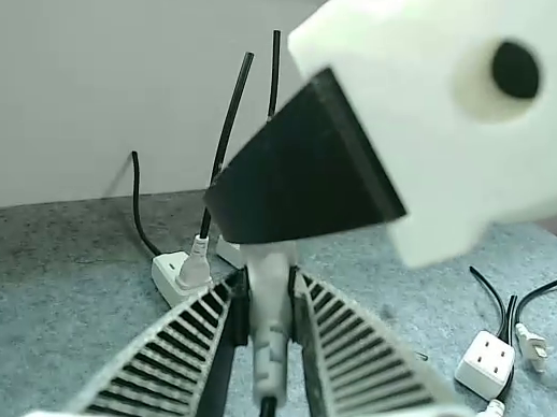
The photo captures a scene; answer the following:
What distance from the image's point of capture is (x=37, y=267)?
0.395 metres

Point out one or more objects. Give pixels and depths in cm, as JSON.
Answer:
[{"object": "white plug", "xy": [269, 351], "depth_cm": 11.6}]

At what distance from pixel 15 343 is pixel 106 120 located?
252 mm

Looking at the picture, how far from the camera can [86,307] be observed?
36.2cm

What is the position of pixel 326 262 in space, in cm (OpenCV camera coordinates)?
(4.9, 5.6, 49.7)

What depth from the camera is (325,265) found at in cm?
49.2

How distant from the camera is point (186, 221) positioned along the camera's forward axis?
518 millimetres

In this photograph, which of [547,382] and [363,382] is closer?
[363,382]

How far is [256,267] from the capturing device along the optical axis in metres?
0.122

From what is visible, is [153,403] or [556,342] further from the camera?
[556,342]

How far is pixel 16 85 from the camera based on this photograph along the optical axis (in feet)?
1.428

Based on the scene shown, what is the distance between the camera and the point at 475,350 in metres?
0.379

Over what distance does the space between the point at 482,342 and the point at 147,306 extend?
0.267 meters

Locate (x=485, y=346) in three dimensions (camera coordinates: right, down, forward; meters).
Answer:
(0.164, 0.110, 0.385)

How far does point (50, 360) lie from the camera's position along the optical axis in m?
0.310

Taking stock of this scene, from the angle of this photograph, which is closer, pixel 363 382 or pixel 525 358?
pixel 363 382

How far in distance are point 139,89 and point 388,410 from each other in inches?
18.78

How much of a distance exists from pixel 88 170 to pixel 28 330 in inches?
8.60
